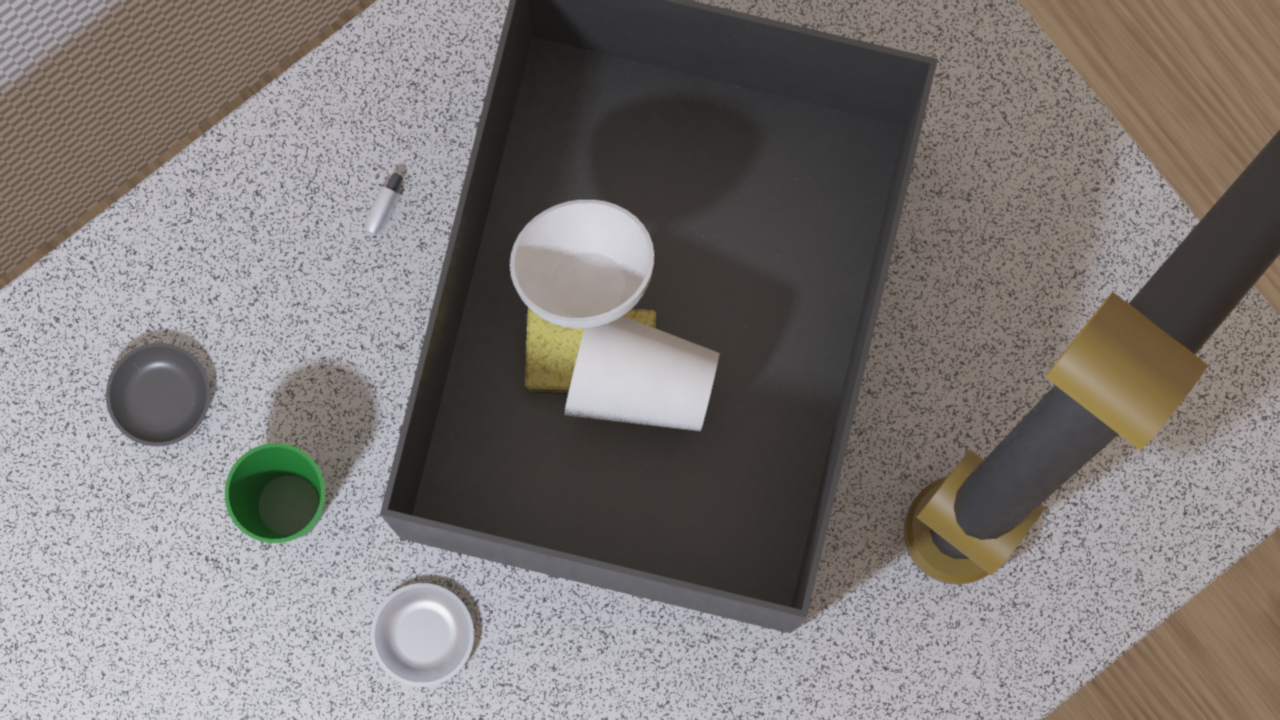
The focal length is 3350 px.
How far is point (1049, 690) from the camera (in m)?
2.497
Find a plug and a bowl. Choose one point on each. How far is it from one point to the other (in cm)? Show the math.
Plug: at (383, 205), depth: about 252.6 cm
Bowl: at (422, 635), depth: about 249.6 cm
Offset in the image plane: about 32.3 cm
Depth offset = 252.6 - 249.6 = 3.0 cm
Total distance = sqrt(offset in the image plane^2 + depth offset^2) = sqrt(32.3^2 + 3.0^2) = 32.4 cm
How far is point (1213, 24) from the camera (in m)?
3.491
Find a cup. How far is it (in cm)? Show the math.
Pixel: (641, 376)
Edge pixels: (576, 361), (709, 392)
Span in the image = sqrt((709 - 576)^2 + (392 - 361)^2) = 137 px
Actual span: about 9.9 cm
Distance from the camera = focal length * actual span / span in the image = 3350 * 9.9 / 137 = 242.1 cm
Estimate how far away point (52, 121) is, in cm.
309.8
